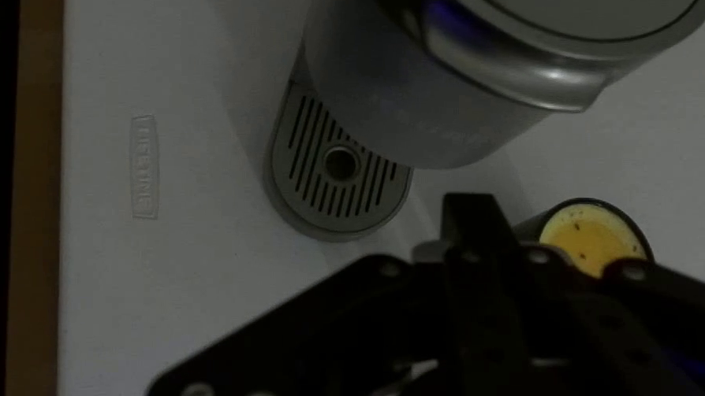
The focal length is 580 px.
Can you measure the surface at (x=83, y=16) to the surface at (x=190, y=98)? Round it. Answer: About 0.10 m
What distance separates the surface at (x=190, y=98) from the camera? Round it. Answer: About 0.43 m
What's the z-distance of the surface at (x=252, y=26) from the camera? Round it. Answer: About 0.46 m
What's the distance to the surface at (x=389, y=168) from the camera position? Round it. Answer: About 0.44 m
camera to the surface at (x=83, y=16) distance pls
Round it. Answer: About 0.42 m
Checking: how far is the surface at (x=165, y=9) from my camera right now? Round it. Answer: About 0.44 m
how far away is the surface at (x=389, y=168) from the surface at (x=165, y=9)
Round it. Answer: About 0.21 m
